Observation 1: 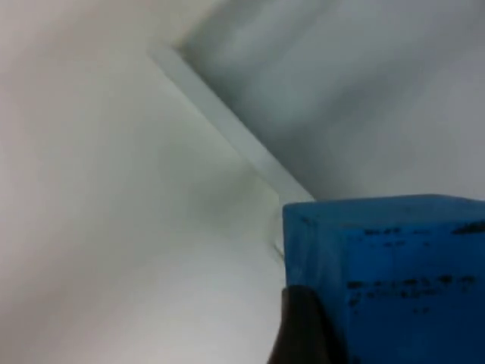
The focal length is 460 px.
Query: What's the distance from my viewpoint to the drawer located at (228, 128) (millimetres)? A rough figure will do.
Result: 319
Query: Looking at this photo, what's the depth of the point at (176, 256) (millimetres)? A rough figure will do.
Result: 308
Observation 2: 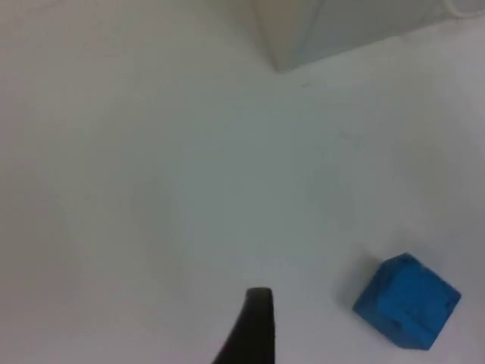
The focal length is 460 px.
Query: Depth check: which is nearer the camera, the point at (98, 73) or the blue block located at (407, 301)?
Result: blue block located at (407, 301)
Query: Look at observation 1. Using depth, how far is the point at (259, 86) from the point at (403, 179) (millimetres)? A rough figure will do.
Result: 119
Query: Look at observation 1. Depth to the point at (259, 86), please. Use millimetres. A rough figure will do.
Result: 324
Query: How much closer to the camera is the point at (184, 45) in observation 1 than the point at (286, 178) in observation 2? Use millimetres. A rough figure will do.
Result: 80
